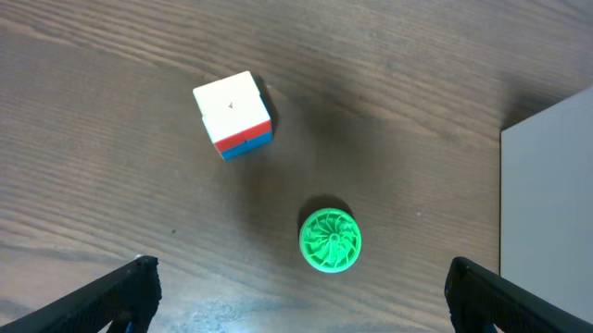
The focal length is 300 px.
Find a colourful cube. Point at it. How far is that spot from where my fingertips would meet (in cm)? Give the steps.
Where the fingertips would meet: pixel (296, 273), depth ≈ 9.5 cm
Colourful cube: pixel (235, 116), depth ≈ 23.7 cm
Forward = object depth - fingertip depth = 23.7 - 9.5 = 14.2 cm
Right of the fingertips ≈ -4.9 cm
Down from the fingertips ≈ -7.4 cm
Total distance = √(forward² + right² + down²) = √(14.2² + (-4.9)² + (-7.4)²) = 16.7 cm
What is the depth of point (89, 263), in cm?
24.6
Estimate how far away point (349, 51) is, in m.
0.326
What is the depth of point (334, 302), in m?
0.258
